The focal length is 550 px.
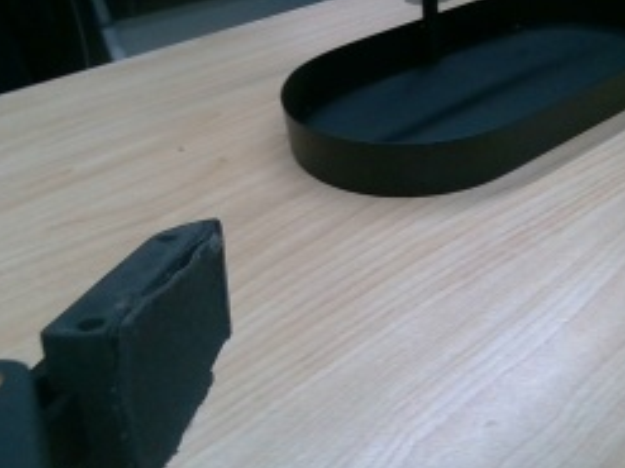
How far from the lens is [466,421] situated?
0.570 ft

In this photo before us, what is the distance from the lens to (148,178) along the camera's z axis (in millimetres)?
335

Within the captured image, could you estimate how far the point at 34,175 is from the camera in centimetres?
36.0

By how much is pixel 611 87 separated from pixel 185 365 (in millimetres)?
296

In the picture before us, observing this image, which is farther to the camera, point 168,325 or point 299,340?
point 299,340

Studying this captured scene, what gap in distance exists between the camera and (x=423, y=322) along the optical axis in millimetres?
209

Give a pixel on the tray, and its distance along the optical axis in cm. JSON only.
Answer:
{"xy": [482, 155], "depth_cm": 26.3}

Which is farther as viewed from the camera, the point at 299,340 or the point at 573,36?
the point at 573,36

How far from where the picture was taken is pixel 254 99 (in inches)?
15.88

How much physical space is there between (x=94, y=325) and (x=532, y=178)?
24.8 centimetres

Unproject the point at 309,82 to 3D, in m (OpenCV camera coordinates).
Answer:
(-0.001, -0.099, 0.356)

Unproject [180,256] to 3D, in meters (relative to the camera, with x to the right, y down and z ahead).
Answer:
(-0.019, 0.003, 0.085)

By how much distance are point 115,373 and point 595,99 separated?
0.299 metres

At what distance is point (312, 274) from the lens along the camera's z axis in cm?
24.3

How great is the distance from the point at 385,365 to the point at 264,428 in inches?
1.84

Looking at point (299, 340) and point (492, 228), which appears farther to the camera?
point (492, 228)

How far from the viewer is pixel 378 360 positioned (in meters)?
0.199

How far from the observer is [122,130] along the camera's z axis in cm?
39.6
